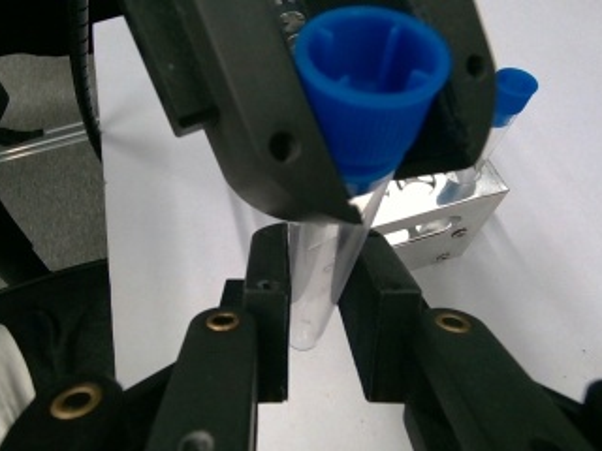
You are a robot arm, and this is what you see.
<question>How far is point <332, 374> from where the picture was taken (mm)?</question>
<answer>229 mm.</answer>
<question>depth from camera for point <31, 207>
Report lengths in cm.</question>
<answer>111.3 cm.</answer>
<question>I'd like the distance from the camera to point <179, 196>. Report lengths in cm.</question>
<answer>29.2 cm.</answer>
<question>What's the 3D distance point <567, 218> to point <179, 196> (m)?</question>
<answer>0.258 m.</answer>
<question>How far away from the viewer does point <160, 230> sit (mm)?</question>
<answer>279 mm.</answer>
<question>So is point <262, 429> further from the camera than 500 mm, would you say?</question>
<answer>No.</answer>
